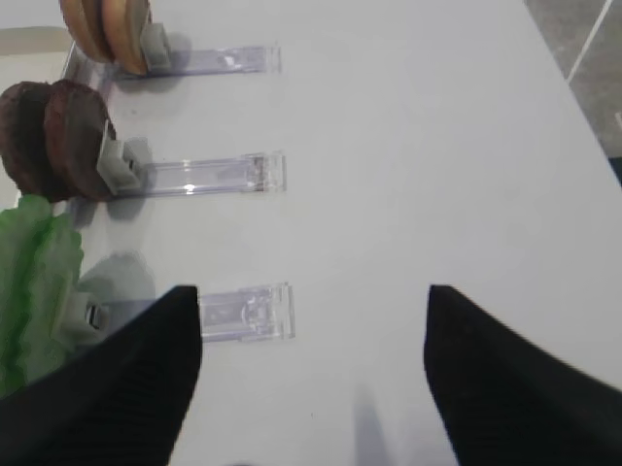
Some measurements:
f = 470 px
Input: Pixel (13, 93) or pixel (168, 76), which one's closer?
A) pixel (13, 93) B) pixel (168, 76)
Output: A)
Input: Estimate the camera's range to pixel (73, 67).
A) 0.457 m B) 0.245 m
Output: A)
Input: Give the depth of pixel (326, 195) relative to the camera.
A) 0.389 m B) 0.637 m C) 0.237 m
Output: A)
